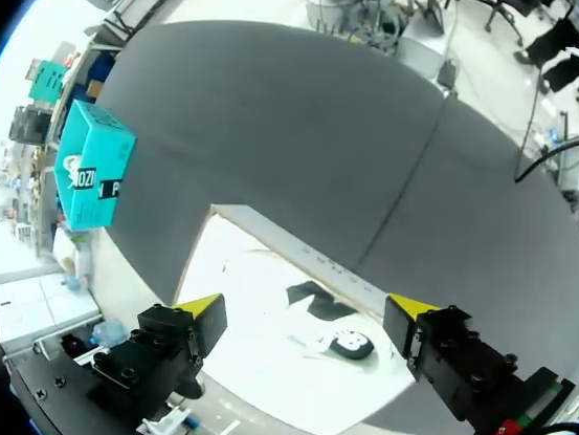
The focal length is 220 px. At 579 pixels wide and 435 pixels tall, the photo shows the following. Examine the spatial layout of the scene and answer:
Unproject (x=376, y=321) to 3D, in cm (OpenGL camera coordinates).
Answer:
(10.2, -12.5, -23.0)

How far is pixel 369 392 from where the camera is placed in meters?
0.233

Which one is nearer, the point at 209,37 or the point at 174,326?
the point at 174,326

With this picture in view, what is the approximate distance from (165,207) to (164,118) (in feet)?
0.714

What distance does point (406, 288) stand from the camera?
30.8 cm

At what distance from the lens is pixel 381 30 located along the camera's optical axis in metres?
0.781

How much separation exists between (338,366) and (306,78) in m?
0.466

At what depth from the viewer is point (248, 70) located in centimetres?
37.5

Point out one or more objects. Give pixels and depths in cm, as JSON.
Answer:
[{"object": "white shoebox", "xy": [295, 257], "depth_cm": 27.5}, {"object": "shoe", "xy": [349, 344], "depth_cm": 24.0}]

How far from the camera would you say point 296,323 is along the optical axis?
0.258 m

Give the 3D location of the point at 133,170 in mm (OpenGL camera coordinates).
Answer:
(-424, 123, -479)

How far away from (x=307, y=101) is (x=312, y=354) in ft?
1.295

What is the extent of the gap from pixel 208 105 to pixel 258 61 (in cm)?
13.7

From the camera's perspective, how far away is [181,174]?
423mm

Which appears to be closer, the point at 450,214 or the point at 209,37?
the point at 450,214

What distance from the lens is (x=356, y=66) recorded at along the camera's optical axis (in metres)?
0.317

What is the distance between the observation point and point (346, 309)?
272mm

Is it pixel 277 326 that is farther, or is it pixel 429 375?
pixel 277 326
